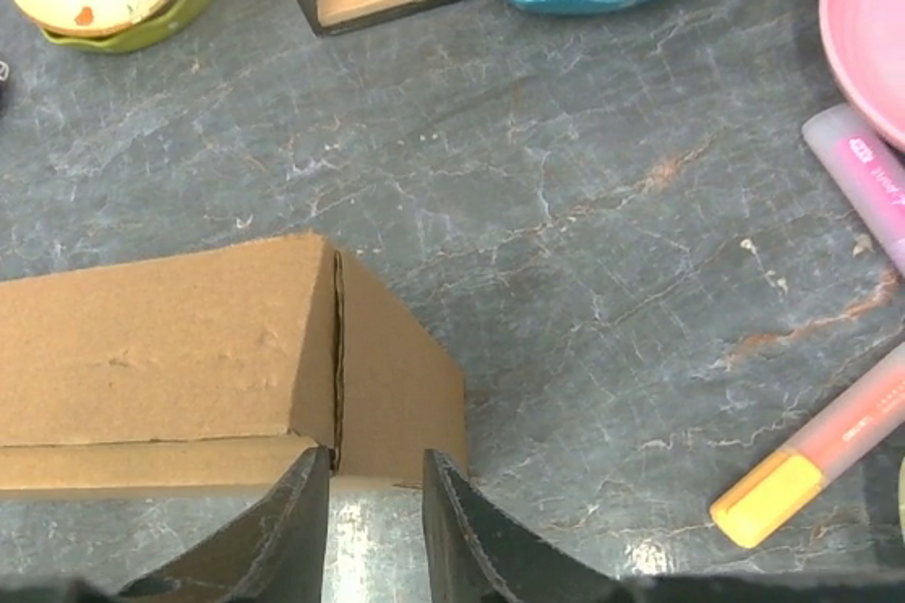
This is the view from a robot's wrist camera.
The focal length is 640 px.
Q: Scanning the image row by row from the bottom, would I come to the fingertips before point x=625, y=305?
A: Yes.
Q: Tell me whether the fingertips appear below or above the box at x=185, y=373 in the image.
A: In the image, the fingertips are below the box at x=185, y=373.
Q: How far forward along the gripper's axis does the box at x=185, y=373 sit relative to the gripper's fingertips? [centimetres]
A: 2.2 centimetres forward.
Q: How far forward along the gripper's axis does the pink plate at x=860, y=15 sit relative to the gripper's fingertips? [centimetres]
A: 23.7 centimetres forward.
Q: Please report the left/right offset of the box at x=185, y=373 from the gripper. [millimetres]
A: Roughly 47 millimetres to the left.
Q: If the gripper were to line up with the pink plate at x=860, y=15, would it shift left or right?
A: Right!
